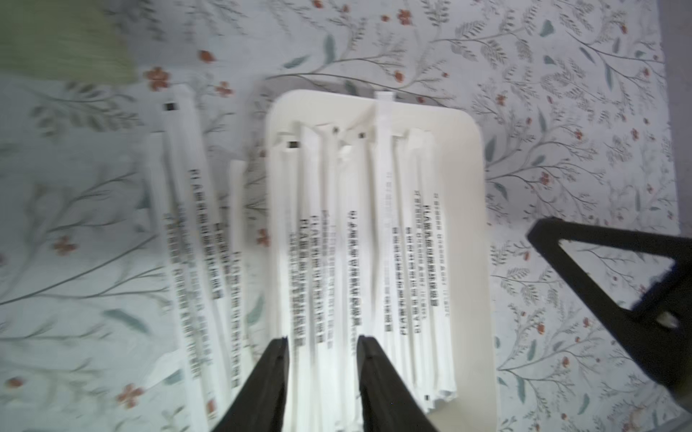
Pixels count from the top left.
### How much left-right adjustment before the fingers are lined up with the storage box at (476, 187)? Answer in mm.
Right 126 mm.

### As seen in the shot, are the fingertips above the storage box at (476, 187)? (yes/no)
No.

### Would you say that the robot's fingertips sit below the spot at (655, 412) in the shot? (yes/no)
No.

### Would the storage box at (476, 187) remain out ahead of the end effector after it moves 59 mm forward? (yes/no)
Yes.

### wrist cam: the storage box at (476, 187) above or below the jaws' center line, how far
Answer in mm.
Up 13 mm.

